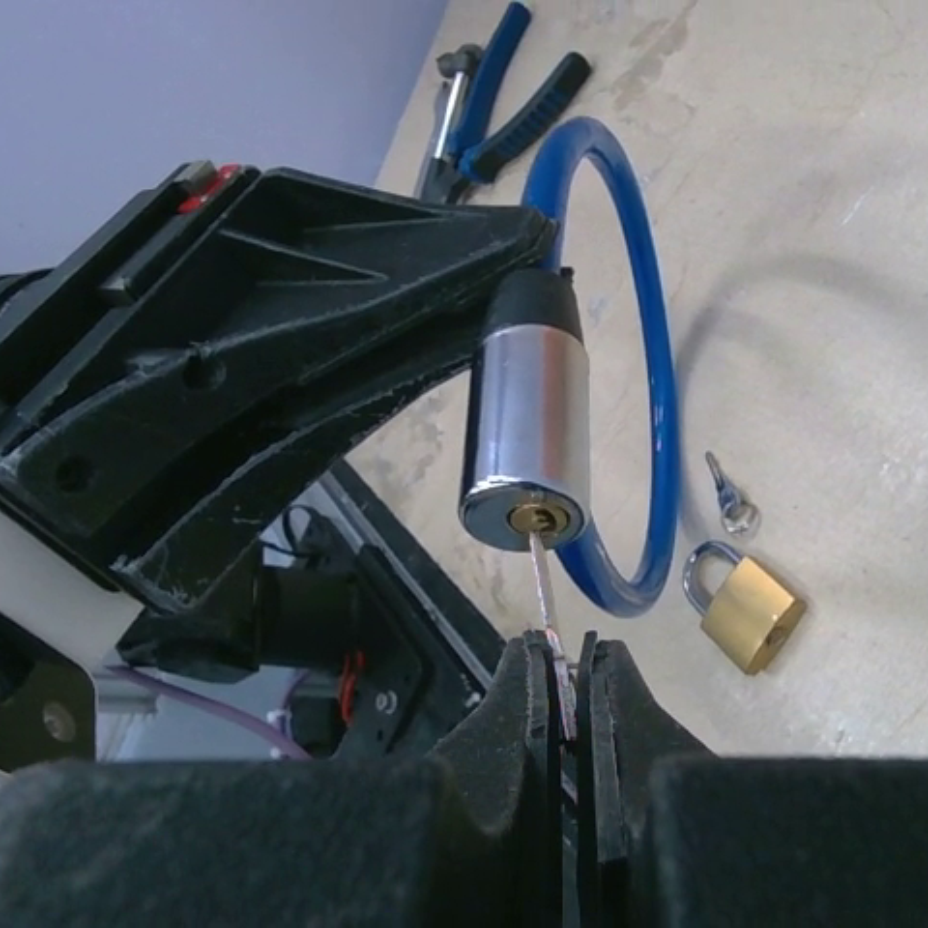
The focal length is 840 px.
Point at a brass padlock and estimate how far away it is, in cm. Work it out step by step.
Position in the image: (754, 609)
Edge pixels: (708, 633), (763, 569)
Span in pixels = sqrt((763 - 708)^2 + (633 - 569)^2) = 84 px
Real span ≈ 3.5 cm
Distance = focal length * real span / span in pixels = 840 * 3.5 / 84 = 35.0 cm
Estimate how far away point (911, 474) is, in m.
0.307
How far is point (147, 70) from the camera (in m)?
0.597
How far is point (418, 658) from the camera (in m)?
0.490
